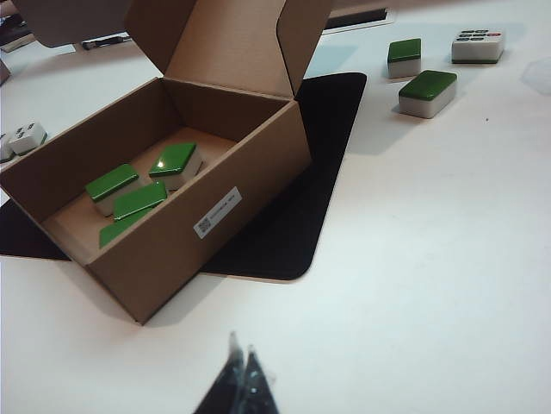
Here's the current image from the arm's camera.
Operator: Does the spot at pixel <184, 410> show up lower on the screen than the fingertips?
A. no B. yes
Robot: B
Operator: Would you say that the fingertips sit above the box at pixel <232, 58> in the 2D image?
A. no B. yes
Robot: A
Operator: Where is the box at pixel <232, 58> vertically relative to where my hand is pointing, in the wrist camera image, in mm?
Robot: 7 mm up
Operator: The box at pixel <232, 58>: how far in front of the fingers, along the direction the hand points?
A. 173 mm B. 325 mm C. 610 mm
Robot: B
